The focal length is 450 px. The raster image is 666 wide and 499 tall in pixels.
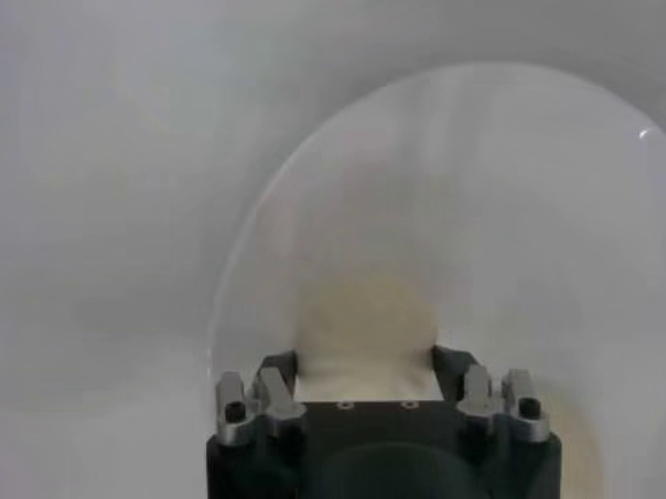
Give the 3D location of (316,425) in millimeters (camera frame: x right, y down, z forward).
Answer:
(-5, 60, 152)

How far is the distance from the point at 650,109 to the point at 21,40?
34.7cm

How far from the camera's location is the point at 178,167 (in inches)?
8.99

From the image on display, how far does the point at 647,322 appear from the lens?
260mm

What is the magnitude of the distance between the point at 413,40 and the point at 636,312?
206 millimetres

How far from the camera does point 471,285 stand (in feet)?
0.813

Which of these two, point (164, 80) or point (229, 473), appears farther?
point (164, 80)

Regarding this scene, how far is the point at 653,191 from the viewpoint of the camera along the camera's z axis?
0.247 meters

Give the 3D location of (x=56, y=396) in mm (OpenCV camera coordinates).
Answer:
(-137, 73, 222)

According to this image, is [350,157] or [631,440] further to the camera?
[631,440]

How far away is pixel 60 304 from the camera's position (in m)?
0.222

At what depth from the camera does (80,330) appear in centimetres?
22.3

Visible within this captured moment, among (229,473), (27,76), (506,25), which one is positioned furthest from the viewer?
(506,25)

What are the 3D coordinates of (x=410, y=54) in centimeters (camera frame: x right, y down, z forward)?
(4.2, -10.6, 24.4)

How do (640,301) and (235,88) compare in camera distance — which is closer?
(235,88)

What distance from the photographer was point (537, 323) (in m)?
0.254

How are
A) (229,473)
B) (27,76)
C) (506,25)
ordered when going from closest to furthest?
(229,473) → (27,76) → (506,25)

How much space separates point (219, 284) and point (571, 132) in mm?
205

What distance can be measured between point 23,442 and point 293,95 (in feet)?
0.722

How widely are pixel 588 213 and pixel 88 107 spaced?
0.895 feet

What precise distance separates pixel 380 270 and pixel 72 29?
19.2 cm

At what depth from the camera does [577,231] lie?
0.834ft

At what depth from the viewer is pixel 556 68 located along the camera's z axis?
0.257m
